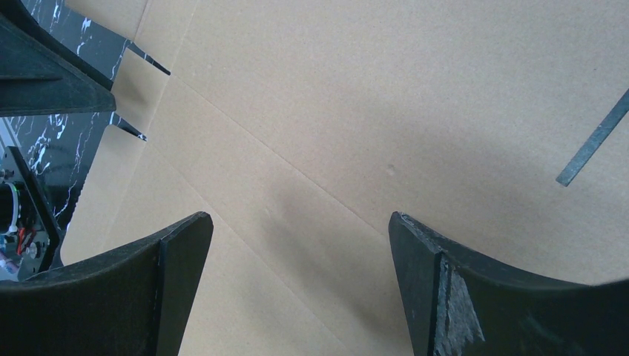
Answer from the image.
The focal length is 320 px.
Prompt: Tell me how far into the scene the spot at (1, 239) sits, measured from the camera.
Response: About 0.403 meters.

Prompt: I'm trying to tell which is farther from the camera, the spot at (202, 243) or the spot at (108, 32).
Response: The spot at (108, 32).

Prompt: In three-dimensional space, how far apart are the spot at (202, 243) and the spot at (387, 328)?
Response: About 0.095 meters.

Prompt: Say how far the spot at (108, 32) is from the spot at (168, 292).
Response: About 0.318 meters.

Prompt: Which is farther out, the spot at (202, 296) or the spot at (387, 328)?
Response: The spot at (202, 296).

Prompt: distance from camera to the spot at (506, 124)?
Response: About 0.131 meters.

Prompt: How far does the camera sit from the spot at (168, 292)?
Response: About 0.105 meters.

